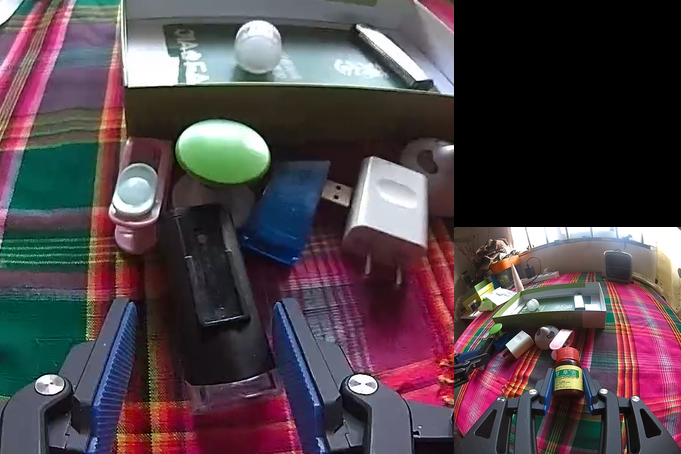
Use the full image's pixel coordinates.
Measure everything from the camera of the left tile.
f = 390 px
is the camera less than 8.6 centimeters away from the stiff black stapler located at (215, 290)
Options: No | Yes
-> No
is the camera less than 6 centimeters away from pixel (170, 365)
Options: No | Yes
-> No
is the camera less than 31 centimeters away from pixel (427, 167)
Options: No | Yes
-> Yes
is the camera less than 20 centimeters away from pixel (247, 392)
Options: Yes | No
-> Yes
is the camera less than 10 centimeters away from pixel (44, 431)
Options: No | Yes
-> Yes
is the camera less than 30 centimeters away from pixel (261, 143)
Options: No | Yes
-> Yes
